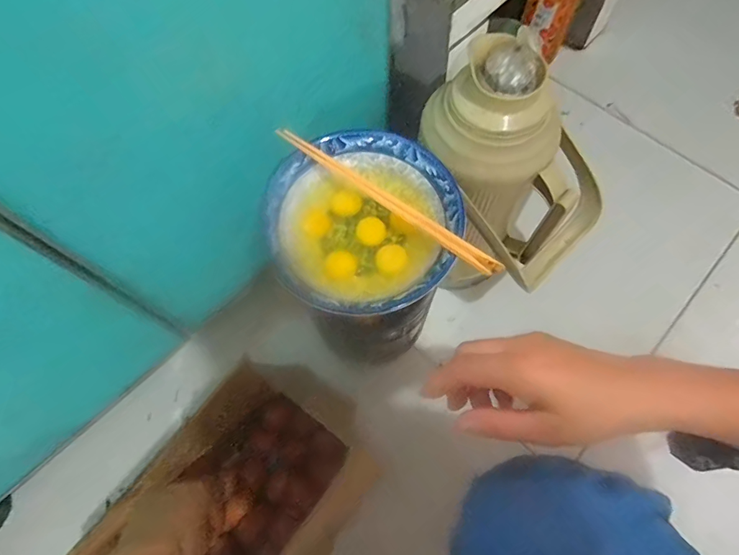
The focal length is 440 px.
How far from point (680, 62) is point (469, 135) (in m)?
1.058

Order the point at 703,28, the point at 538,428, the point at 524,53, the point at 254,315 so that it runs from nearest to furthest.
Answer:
the point at 538,428 → the point at 524,53 → the point at 254,315 → the point at 703,28

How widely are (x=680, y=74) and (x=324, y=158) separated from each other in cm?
118.4

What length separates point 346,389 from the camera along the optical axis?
71.3cm

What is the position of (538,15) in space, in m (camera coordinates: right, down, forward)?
(0.303, -0.468, 0.790)

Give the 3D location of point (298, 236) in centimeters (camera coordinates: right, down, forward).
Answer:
(-6.7, -3.9, 41.5)

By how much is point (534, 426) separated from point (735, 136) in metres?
0.831

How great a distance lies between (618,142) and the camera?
85.2cm

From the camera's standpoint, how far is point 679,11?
1067mm

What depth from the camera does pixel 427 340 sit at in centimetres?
72.8

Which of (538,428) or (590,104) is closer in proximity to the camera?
(538,428)

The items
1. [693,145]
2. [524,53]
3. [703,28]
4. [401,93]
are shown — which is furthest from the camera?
[703,28]

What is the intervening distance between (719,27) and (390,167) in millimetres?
1080

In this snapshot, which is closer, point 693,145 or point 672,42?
point 693,145

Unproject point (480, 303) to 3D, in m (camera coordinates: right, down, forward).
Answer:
(0.183, 0.043, 0.729)

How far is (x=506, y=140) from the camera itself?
43.2cm

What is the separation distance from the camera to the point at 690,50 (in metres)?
1.085

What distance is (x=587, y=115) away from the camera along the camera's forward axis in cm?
85.9

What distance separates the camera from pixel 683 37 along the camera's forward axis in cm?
109.2

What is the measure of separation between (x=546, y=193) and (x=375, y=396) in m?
0.415

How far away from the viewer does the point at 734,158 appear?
77.5cm

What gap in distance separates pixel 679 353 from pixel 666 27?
869mm

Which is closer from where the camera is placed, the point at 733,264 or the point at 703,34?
the point at 733,264
